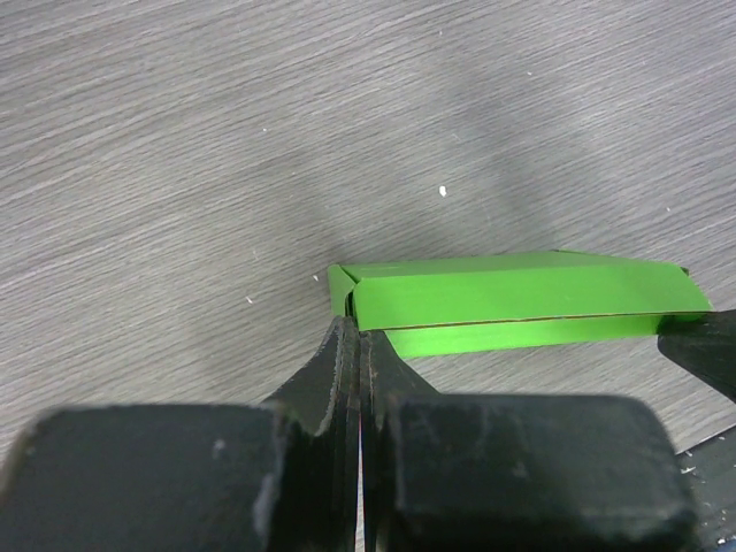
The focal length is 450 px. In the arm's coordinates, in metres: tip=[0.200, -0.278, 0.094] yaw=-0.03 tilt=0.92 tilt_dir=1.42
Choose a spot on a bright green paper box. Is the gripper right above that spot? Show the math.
Bright green paper box: pixel (545, 298)
Going straight down, the gripper lands at: (336, 319)
Gap right in the picture ~ 0.061 m
Gap up in the picture ~ 0.012 m
Picture right, in the arm's axes = (cos(yaw), sin(yaw)) = (cos(-0.03), sin(-0.03)) = (1.000, -0.030)
Picture up, in the arm's axes = (-sin(yaw), cos(yaw)) = (0.030, 1.000)
Move = gap right * picture right + gap up * picture up = 0.061 * (1.000, -0.030) + 0.012 * (0.030, 1.000) = (0.061, 0.010) m
Target = tip + move = (0.200, -0.278) + (0.061, 0.010) = (0.261, -0.268) m
Length of the move = sqrt(0.061**2 + 0.010**2) = 0.062 m
Lined up (within 0.02 m)? 0.062 >= 0.02, so no
